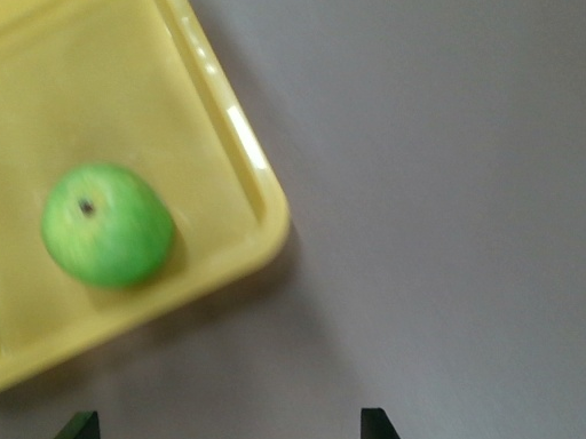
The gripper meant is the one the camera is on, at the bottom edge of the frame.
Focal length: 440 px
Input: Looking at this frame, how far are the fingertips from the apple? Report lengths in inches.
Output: 5.5in
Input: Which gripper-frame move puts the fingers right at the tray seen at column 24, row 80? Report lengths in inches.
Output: 7.4in left / 7.2in up / 9.2in forward
